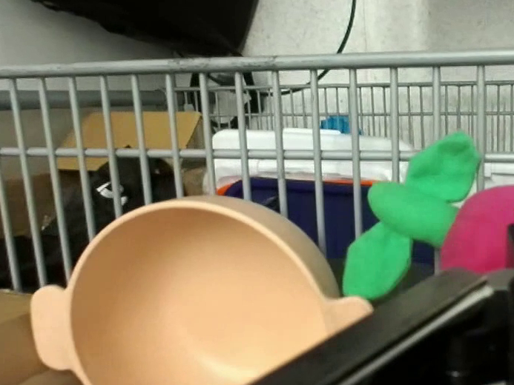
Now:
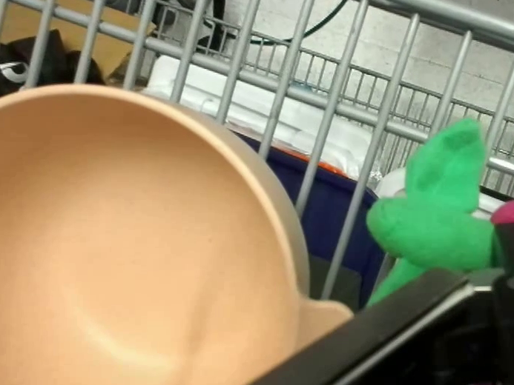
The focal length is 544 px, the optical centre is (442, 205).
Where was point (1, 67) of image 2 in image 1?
[99, 190]
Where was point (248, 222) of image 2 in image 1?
[287, 258]
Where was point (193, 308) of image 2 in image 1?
[273, 330]
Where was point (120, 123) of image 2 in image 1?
[179, 219]
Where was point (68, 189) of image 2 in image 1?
[165, 273]
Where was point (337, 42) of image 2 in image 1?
hidden
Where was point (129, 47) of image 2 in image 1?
[188, 138]
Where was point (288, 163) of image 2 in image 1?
[342, 190]
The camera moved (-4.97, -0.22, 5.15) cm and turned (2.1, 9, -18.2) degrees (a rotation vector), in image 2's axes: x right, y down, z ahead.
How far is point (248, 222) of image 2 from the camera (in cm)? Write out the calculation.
In image 1: (287, 258)
Lens distortion: small
Corrected for the turn = (287, 258) rotated by (-2.1, -9, 18.2) degrees = (177, 213)
Parallax in x = 177 - 248 = -71 px
Pixels from centre = 177 - 442 = -265 px
Depth = (focal length * move right - pixels from centre * move ahead) / parallax = (544 * (-4.97) - (-265) * 5.15) / (-71) = (-2703.68 - (-1364.75)) / (-71) = -1338.93 / (-71) = 18.9 cm
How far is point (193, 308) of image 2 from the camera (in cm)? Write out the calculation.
In image 1: (273, 330)
Lens distortion: small
Corrected for the turn = (273, 330) rotated by (-2.1, -9, 18.2) degrees = (136, 282)
Parallax in x = 136 - 193 = -57 px
Pixels from centre = 136 - 442 = -306 px
Depth = (focal length * move right - pixels from centre * move ahead) / parallax = (544 * (-4.97) - (-306) * 5.15) / (-57) = (-2703.68 - (-1575.9)) / (-57) = -1127.78 / (-57) = 19.8 cm
